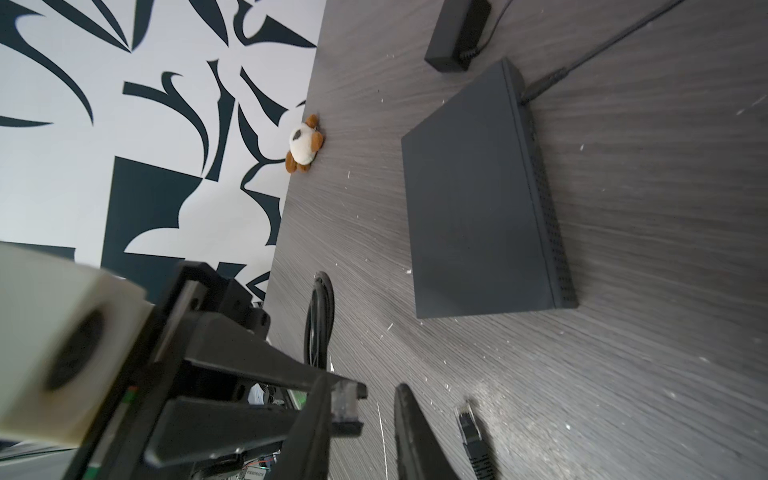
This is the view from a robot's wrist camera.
<question>Versus the small plush dog, is the power adapter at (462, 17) further right or further left in the image?
Options: left | right</question>
<answer>right</answer>
<question>to bring the small plush dog to the power adapter, closer to camera or farther from camera?
Options: farther | closer</question>
<answer>closer</answer>
